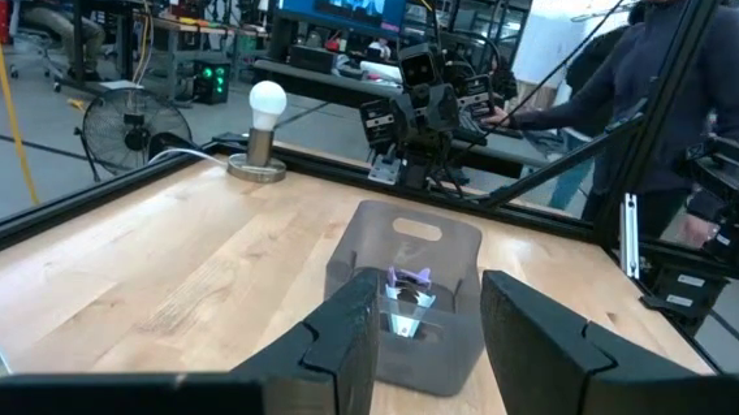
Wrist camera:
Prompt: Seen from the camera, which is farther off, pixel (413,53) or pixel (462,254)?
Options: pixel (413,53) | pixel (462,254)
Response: pixel (413,53)

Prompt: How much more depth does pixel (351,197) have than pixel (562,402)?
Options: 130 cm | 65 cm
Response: 65 cm

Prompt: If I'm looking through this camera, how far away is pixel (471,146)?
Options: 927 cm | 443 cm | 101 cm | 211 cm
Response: 101 cm

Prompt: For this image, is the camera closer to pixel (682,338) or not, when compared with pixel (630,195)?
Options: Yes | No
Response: Yes

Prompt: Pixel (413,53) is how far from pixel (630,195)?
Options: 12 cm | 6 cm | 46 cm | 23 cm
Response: 46 cm

